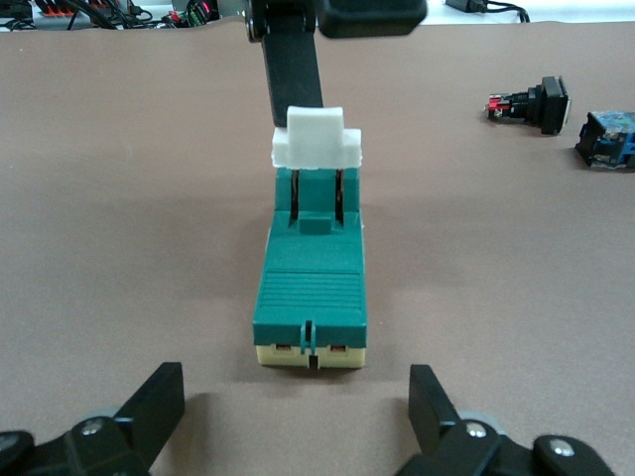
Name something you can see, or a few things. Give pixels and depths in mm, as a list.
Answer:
- load switch [311,271]: 160 mm

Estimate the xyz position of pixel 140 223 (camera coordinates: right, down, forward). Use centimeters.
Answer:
(-11.1, -1.1, 23.5)

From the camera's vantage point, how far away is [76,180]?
10.74 inches

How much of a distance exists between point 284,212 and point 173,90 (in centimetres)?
30.3

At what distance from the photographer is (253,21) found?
17.5 centimetres

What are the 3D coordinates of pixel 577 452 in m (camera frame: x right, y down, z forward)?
(0.062, 0.051, 0.092)

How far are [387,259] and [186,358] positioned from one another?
11.2 cm

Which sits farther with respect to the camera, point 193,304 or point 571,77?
point 571,77

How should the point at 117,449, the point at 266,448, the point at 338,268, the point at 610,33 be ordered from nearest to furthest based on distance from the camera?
the point at 117,449 → the point at 266,448 → the point at 338,268 → the point at 610,33

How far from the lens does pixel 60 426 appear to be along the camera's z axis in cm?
14.2

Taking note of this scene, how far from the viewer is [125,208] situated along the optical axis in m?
0.247

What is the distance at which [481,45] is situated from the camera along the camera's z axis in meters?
0.546

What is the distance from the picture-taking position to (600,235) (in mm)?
224

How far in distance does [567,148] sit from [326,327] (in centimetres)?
27.8

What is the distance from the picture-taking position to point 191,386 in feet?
0.505

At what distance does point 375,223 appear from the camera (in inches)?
9.21

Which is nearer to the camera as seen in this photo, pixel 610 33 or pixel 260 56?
pixel 260 56

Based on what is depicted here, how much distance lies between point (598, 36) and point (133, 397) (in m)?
0.752
